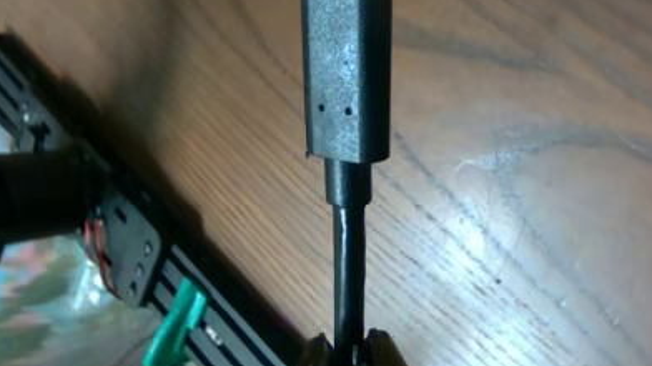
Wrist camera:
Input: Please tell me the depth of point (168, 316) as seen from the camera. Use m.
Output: 0.354
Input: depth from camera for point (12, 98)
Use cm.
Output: 46.6
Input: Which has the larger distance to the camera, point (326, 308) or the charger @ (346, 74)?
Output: point (326, 308)
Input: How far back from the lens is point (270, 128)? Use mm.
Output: 316
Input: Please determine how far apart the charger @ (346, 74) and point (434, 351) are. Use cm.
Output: 21.6
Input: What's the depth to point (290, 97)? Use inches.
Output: 12.0
